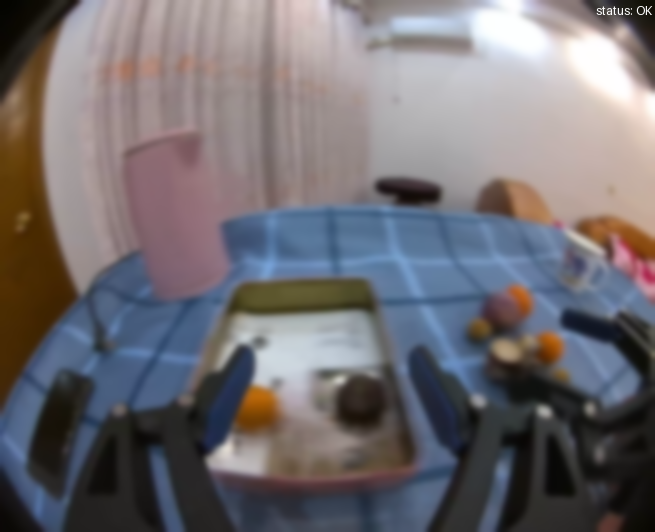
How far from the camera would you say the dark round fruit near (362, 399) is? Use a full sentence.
In this image, the depth of the dark round fruit near (362, 399) is roughly 6.5 in.
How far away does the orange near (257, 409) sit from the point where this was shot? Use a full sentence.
In this image, the depth of the orange near (257, 409) is roughly 6.0 in.
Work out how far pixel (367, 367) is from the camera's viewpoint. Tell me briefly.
The picture puts pixel (367, 367) at a depth of 8.6 in.
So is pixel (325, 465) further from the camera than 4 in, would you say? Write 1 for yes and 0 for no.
1
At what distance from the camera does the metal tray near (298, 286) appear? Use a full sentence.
Looking through the camera, the metal tray near (298, 286) is about 10.6 in away.
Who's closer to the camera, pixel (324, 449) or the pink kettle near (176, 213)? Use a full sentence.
Of pixel (324, 449) and the pink kettle near (176, 213), nearest the camera position is pixel (324, 449).
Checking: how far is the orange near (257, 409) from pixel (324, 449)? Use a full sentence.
distance from the orange near (257, 409) to pixel (324, 449) is roughly 2.2 in
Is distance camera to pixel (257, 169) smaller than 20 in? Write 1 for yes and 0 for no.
0
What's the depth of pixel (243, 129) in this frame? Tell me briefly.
Pixel (243, 129) sits 39.6 in from the camera.
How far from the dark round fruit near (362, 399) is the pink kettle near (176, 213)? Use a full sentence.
The distance separating the pink kettle near (176, 213) and the dark round fruit near (362, 399) is roughly 11.5 in.
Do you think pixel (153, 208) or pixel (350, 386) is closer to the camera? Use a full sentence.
Of pixel (153, 208) and pixel (350, 386), nearest the camera position is pixel (350, 386).
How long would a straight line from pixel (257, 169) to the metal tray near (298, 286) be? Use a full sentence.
The 3D distance between pixel (257, 169) and the metal tray near (298, 286) comes to 46.3 in.
